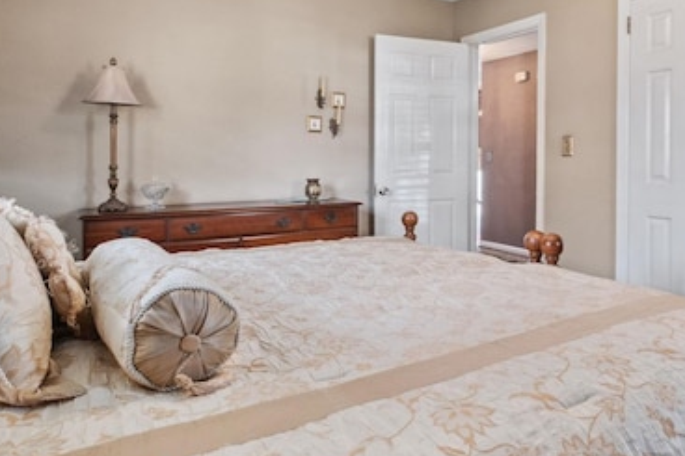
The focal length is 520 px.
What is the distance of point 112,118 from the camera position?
3.41m

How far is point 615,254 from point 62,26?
366 centimetres

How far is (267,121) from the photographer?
388 cm

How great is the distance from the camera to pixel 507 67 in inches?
242

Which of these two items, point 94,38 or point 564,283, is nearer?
point 564,283

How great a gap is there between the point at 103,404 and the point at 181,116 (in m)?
3.00

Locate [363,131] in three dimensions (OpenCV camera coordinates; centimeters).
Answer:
(20, -80, 420)

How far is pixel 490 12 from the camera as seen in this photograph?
402cm

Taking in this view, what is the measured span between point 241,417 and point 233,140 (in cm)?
316

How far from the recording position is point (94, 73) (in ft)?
11.3

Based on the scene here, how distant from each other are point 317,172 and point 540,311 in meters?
2.96

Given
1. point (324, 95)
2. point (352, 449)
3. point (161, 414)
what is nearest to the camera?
point (352, 449)

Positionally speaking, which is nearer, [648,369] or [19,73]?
[648,369]

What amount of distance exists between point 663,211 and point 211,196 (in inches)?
115

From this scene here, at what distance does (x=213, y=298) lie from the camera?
95 cm

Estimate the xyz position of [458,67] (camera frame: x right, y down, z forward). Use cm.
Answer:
(101, -138, 425)

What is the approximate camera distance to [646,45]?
2752 mm

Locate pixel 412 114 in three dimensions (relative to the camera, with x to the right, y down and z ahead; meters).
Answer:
(0.58, -0.93, 4.13)

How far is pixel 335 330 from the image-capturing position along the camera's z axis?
122 cm

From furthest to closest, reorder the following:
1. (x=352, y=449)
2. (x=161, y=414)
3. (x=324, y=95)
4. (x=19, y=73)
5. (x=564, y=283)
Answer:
(x=324, y=95) → (x=19, y=73) → (x=564, y=283) → (x=161, y=414) → (x=352, y=449)

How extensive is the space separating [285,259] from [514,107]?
16.3 feet

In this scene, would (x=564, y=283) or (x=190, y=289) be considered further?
(x=564, y=283)

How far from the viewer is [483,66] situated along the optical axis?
6562 mm
